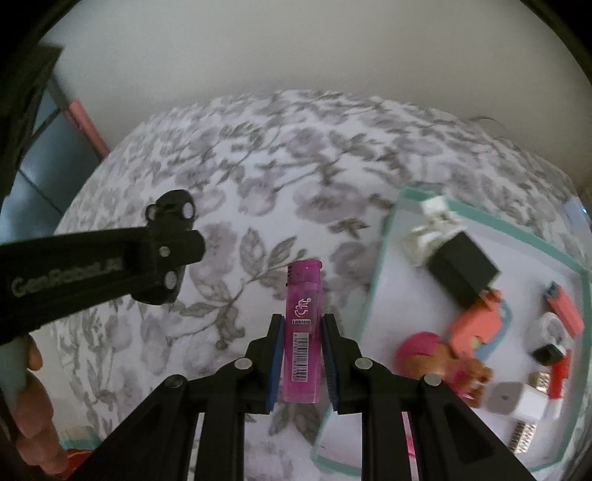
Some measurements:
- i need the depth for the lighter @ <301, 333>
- 0.12 meters.
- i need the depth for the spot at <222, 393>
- 0.06 meters.
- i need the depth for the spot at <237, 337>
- 0.18 meters.
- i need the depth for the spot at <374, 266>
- 0.19 meters.
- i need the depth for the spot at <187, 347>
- 0.18 meters.
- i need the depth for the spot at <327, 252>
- 0.21 meters.
